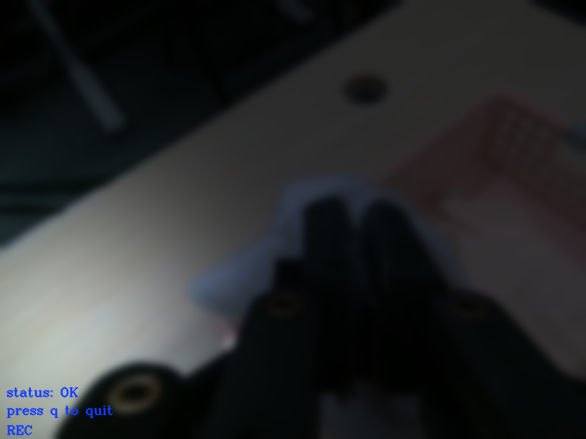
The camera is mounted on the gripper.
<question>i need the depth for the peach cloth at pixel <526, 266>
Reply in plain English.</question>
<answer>It's 356mm away.</answer>
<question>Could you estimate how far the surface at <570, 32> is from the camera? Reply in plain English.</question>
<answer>Estimated at 509mm.</answer>
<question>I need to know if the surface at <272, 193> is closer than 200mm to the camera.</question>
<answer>No</answer>
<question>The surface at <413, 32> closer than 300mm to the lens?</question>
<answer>No</answer>
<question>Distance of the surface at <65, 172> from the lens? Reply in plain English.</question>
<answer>1405mm from the camera.</answer>
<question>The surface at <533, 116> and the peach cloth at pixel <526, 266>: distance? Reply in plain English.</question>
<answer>Close to 120mm.</answer>
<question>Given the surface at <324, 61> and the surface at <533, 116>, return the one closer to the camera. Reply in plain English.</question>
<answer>The surface at <533, 116>, I think.</answer>
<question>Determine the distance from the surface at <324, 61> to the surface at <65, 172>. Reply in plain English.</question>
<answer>Just about 1138mm.</answer>
